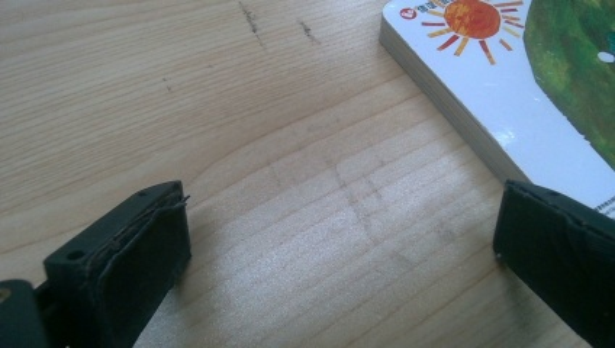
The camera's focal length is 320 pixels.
[request] What's the depth of the surface at 422,170 in this frame in centimeters?
[reply] Somewhere near 10.9 cm.
[request] Between the surface at 435,313 and the surface at 402,123, which is nearer the lens?
[reply] Going with the surface at 435,313.
[request] which one is more distant the surface at 528,195 or the surface at 260,132
[reply] Looks like the surface at 260,132.
[request] In the actual world, the surface at 377,329 is how far from the surface at 222,93 in centimeters?
[reply] Around 9.9 cm, point to point.
